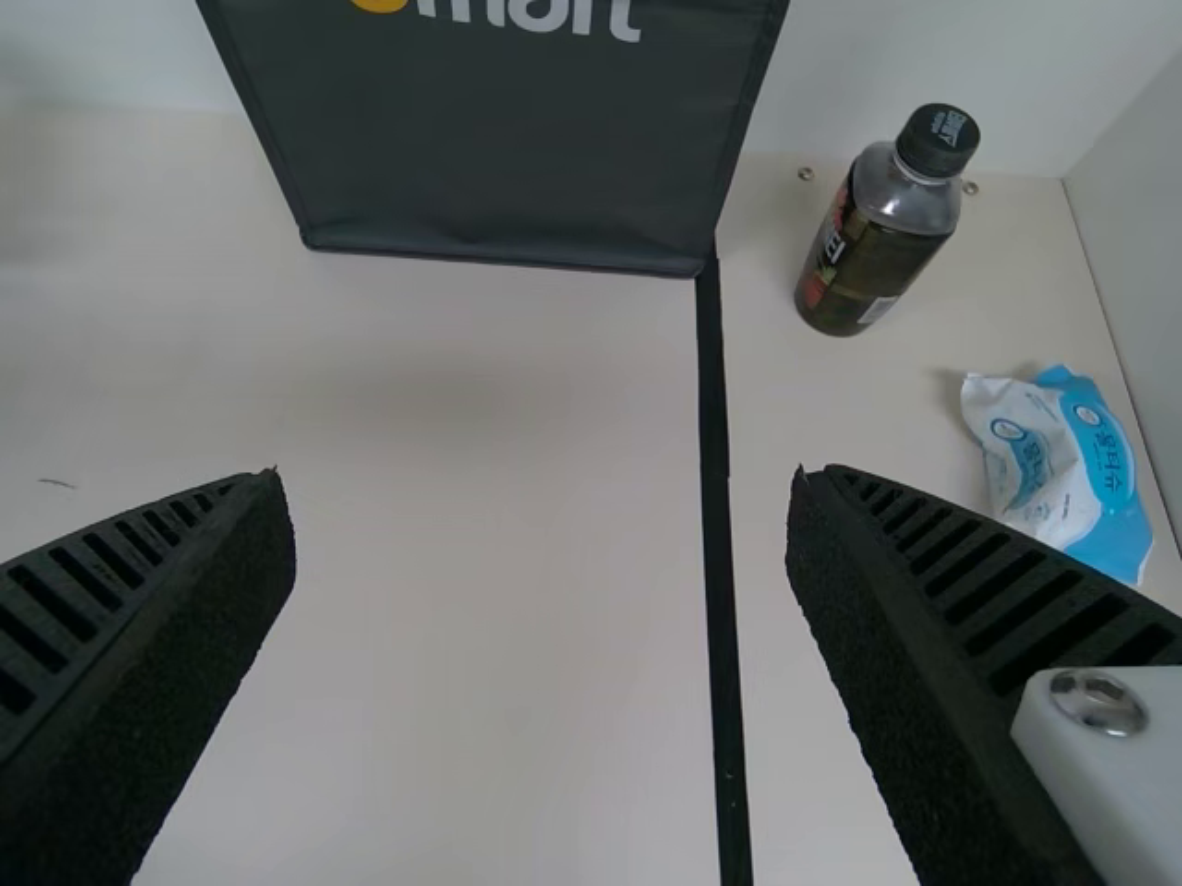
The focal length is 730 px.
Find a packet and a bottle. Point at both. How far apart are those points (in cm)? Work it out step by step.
Packet: at (1068, 473), depth ≈ 42.0 cm
Bottle: at (880, 240), depth ≈ 43.0 cm
Offset across the image ≈ 17.5 cm
Depth offset = 43.0 − 42.0 = 1.0 cm
Straight-line distance = √(offset across the image² + depth offset²) = √(17.5² + 1.0²) = 17.5 cm
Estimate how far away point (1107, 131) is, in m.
0.566
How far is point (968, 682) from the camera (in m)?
0.070
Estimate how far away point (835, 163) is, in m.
0.602
